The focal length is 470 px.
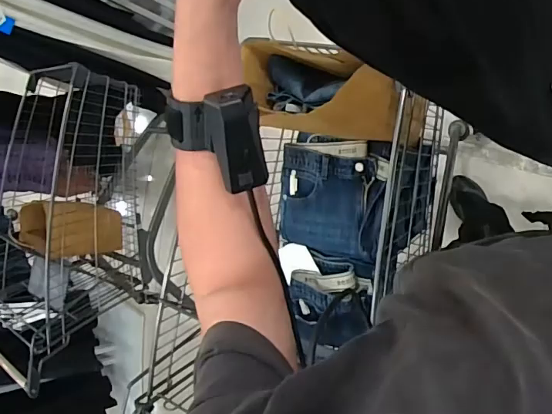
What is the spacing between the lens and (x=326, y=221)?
3.153 feet

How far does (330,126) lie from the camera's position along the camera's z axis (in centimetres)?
73.6

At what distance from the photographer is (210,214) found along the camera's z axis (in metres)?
0.350

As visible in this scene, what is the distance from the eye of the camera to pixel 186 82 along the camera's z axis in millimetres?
326

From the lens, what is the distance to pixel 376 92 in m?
0.721

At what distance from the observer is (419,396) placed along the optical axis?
236mm

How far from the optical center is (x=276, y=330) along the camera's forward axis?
0.356 meters

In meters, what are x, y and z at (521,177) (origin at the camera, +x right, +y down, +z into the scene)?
(0.725, -0.086, 1.267)

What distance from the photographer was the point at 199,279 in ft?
1.203

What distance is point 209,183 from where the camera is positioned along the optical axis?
1.149 feet
